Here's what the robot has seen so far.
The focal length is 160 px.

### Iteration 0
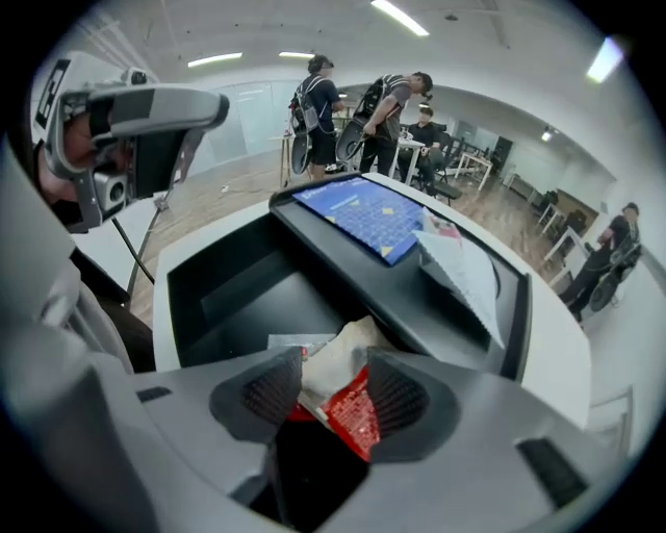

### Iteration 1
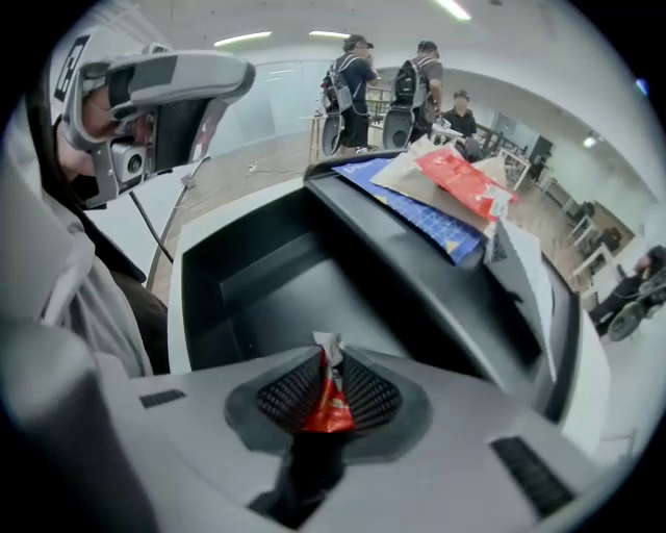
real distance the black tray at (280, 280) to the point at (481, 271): 157mm
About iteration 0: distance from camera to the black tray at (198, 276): 133mm
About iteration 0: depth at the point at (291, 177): 2395mm
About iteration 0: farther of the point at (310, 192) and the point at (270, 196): the point at (270, 196)
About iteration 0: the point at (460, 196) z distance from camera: 1378mm
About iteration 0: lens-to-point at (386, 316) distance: 83mm
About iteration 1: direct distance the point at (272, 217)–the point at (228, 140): 5564mm
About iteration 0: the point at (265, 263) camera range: 180mm
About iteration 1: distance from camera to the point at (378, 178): 110mm
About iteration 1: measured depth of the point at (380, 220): 94mm
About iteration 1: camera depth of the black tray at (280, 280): 149mm
